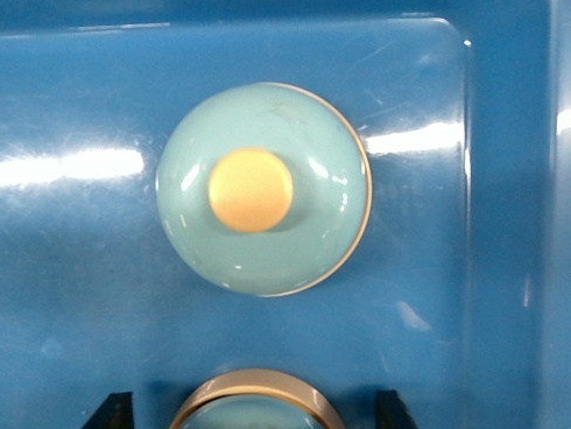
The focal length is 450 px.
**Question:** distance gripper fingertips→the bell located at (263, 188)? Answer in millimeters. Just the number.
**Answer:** 93

